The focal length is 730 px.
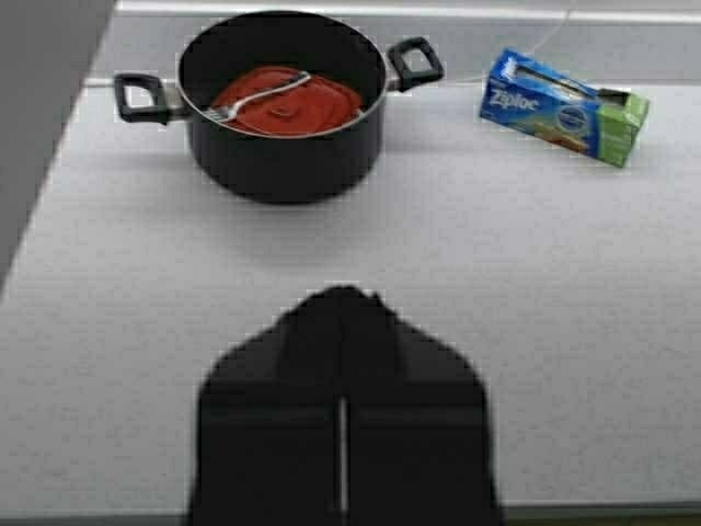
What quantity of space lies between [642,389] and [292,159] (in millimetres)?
403

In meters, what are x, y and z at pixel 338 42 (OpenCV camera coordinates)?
(-0.018, -0.276, 0.833)

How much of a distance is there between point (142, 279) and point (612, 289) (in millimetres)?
482

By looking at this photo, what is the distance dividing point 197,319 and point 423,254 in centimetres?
24.3

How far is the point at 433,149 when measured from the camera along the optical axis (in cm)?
87.3

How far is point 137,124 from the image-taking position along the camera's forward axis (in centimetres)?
89.4

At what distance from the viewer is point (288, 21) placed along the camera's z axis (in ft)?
2.751

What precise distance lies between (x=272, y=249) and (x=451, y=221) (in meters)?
0.199

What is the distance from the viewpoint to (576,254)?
774 millimetres

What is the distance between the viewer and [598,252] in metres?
0.775

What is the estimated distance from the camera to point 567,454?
634mm

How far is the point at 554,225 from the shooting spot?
80.0cm

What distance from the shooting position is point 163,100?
766 millimetres

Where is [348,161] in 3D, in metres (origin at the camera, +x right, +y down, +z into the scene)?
(-0.006, -0.131, 0.781)

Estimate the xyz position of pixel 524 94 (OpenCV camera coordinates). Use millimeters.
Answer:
(197, -219, 847)

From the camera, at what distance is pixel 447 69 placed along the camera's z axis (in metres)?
0.925

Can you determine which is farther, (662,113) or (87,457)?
(662,113)

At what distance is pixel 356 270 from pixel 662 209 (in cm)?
35.4

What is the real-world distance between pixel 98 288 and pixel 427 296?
1.102ft
